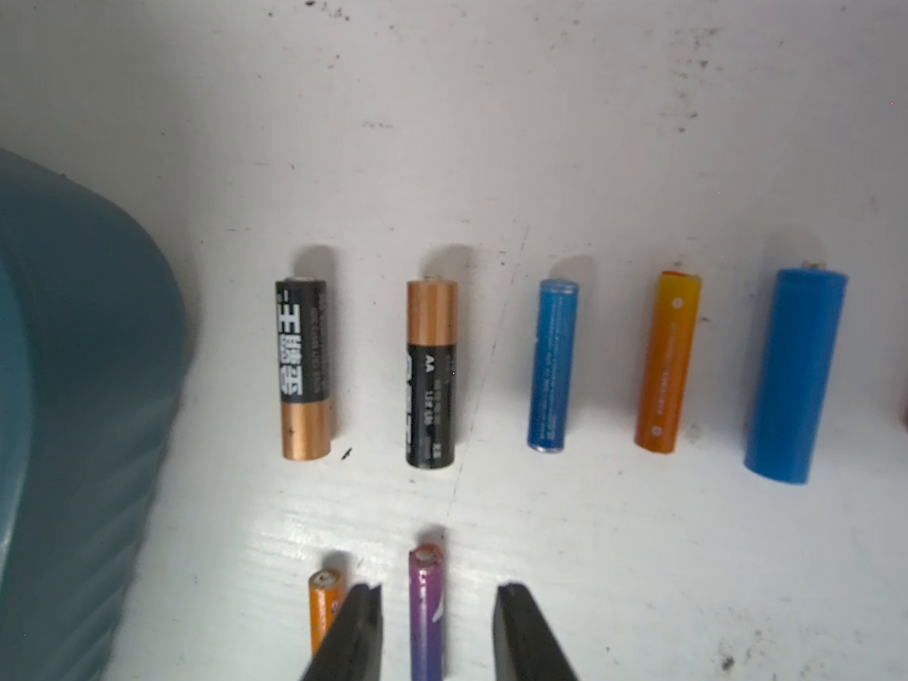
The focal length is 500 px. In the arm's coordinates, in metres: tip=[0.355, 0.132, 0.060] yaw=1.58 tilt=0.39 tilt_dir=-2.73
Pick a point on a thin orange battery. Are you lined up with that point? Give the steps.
Thin orange battery: pixel (323, 585)
Going straight down, the gripper lands at: (457, 492)
Error right in the image ≈ -0.039 m
Error up in the image ≈ -0.028 m
Image right, in the arm's axes = (cos(yaw), sin(yaw)) = (cos(1.58), sin(1.58)) = (-0.009, 1.000)
Image up, in the arm's axes = (-sin(yaw), cos(yaw)) = (-1.000, -0.009)
Move = error right × image right + error up × image up = -0.039 × (-0.009, 1.000) + (-0.028) × (-1.000, -0.009) = (0.028, -0.039) m
Target = tip + move = (0.355, 0.132) + (0.028, -0.039) = (0.383, 0.093) m
Length of the move = √(0.028² + (-0.039)²) = 0.048 m
Lined up (within 0.02 m)? 0.048 ≥ 0.02, so no
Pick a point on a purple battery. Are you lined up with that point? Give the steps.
Purple battery: pixel (427, 557)
Going straight down, the gripper lands at: (457, 492)
Error right in the image ≈ -0.008 m
Error up in the image ≈ -0.018 m
Image right, in the arm's axes = (cos(yaw), sin(yaw)) = (cos(1.58), sin(1.58)) = (-0.009, 1.000)
Image up, in the arm's axes = (-sin(yaw), cos(yaw)) = (-1.000, -0.009)
Move = error right × image right + error up × image up = -0.008 × (-0.009, 1.000) + (-0.018) × (-1.000, -0.009) = (0.018, -0.008) m
Target = tip + move = (0.355, 0.132) + (0.018, -0.008) = (0.373, 0.124) m
Length of the move = √(0.018² + (-0.008)²) = 0.01970 m
Lined up (within 0.02 m)? 0.01970 < 0.02, so yes
